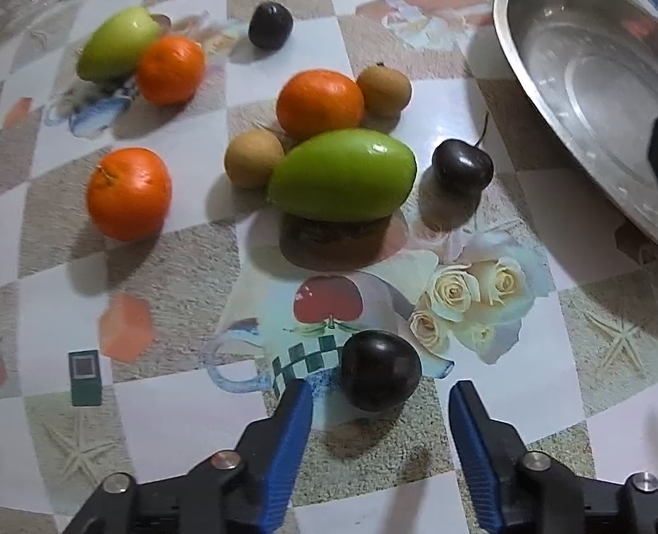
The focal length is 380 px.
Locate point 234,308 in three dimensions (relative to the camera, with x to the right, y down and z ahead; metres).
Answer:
(-0.039, 0.016, 0.151)

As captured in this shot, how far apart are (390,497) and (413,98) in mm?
187

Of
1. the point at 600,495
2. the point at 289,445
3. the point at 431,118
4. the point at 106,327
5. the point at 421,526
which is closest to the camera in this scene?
the point at 600,495

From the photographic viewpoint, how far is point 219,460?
7.5cm

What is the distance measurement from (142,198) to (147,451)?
105 mm

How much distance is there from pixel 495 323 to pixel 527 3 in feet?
0.69

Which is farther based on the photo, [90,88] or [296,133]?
[90,88]

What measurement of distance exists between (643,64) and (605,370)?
0.26 metres

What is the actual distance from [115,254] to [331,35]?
165 mm

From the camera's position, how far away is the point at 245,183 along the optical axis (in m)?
0.15

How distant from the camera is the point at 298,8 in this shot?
0.20 m

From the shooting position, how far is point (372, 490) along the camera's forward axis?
5.17 inches

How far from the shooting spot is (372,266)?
155mm

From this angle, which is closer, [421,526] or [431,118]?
[421,526]

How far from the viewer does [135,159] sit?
139 millimetres

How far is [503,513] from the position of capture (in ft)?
0.19

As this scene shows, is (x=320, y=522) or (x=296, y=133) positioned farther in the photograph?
(x=296, y=133)

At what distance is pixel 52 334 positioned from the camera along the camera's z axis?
150mm

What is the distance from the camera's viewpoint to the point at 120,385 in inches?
5.63

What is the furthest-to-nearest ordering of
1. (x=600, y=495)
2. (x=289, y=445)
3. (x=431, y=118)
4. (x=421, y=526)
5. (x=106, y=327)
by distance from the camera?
(x=431, y=118), (x=106, y=327), (x=421, y=526), (x=289, y=445), (x=600, y=495)

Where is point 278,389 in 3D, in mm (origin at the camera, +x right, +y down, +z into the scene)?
(-20, 47, 142)

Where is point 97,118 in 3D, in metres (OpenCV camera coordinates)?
(-0.140, -0.088, 0.183)

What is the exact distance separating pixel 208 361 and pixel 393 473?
0.09m
